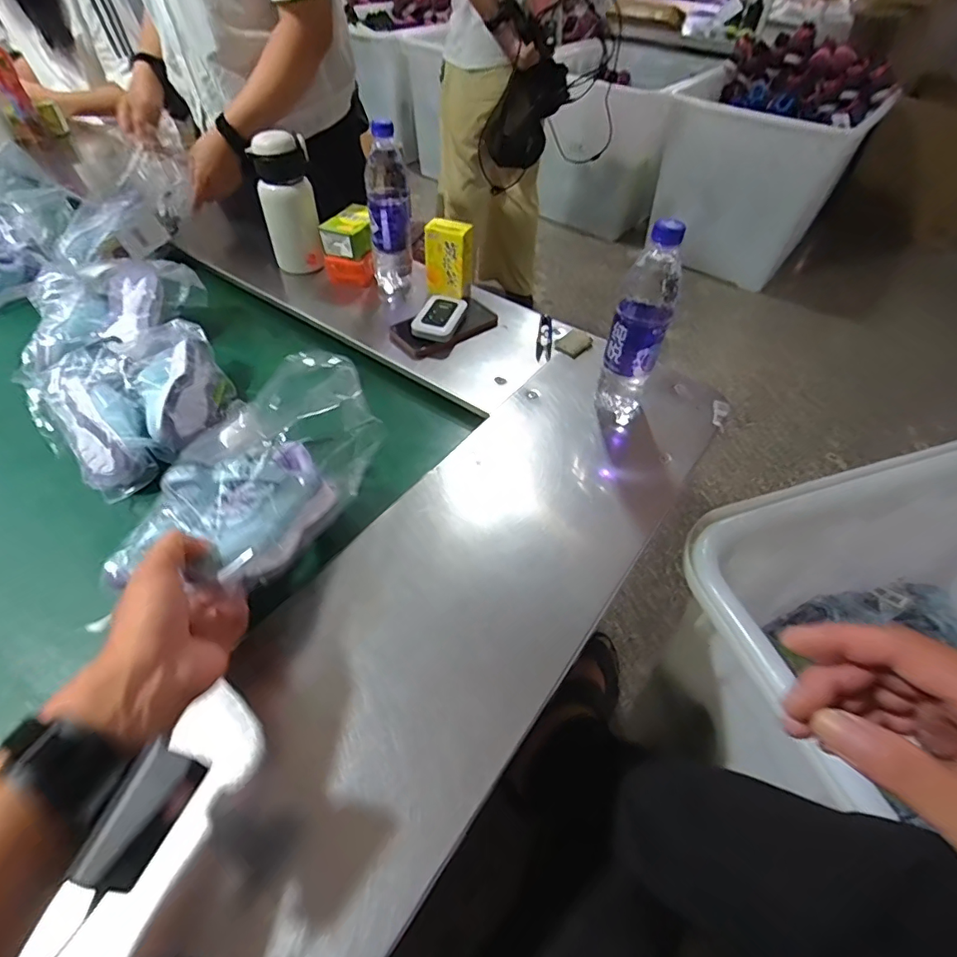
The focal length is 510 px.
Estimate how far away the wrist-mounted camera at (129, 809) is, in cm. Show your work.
Edges: (178, 752), (90, 889)
True size ~ 8.4 cm
Size in the image = sqrt((178 - 90)**2 + (889 - 752)**2) = 163 px
Depth = focal length * true size / size in the image = 510 * 8.4 / 163 = 26.3 cm
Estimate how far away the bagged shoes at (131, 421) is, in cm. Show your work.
Edges: (54, 451), (211, 347)
True size ~ 23.0 cm
Size in the image = sqrt((211 - 54)**2 + (451 - 347)**2) = 188 px
Depth = focal length * true size / size in the image = 510 * 23.0 / 188 = 62.4 cm
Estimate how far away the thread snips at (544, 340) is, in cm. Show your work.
Edges: (544, 313), (540, 362)
True size ~ 7.3 cm
Size in the image = sqrt((544 - 540)**2 + (362 - 313)**2) = 49 px
Depth = focal length * true size / size in the image = 510 * 7.3 / 49 = 76.0 cm
